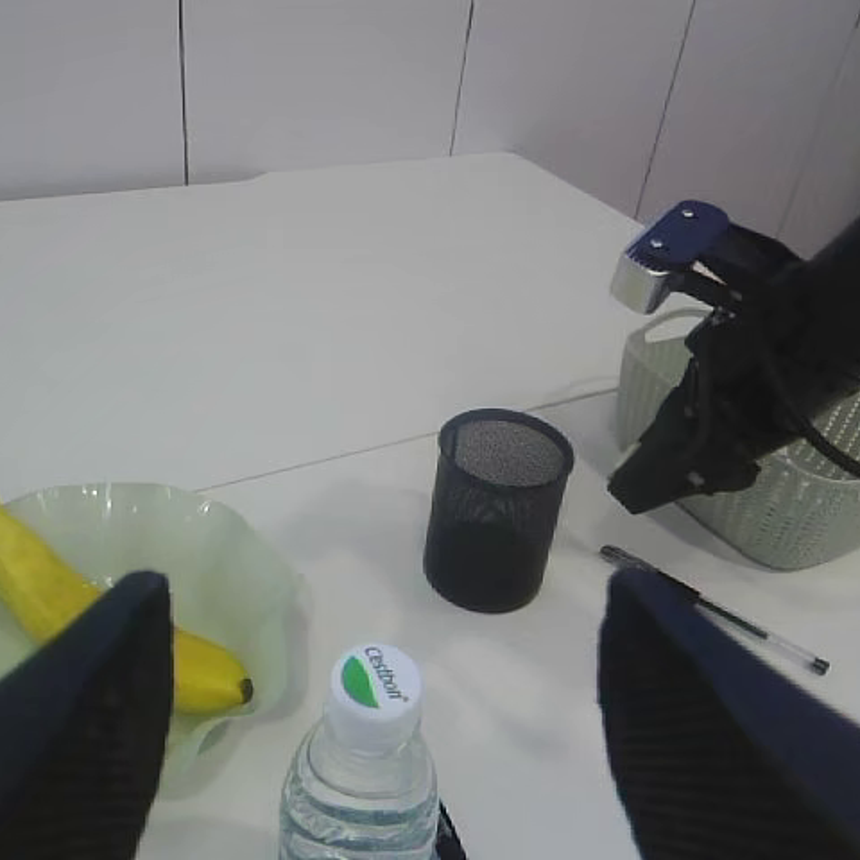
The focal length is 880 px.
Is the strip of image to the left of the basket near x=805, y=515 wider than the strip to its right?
yes
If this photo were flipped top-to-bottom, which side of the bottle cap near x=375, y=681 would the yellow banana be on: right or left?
left
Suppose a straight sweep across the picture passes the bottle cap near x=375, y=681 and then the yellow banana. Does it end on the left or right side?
left
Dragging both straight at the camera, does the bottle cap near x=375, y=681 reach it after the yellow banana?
no
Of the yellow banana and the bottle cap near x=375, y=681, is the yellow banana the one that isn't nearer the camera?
yes
